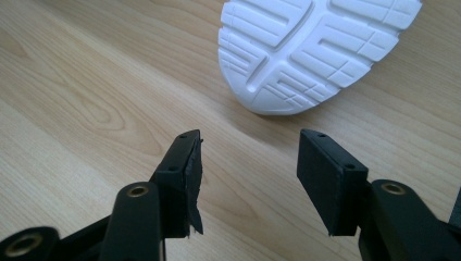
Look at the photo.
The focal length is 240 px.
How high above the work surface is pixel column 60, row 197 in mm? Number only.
0

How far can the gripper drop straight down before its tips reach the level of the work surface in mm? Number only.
54

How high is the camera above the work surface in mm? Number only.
162

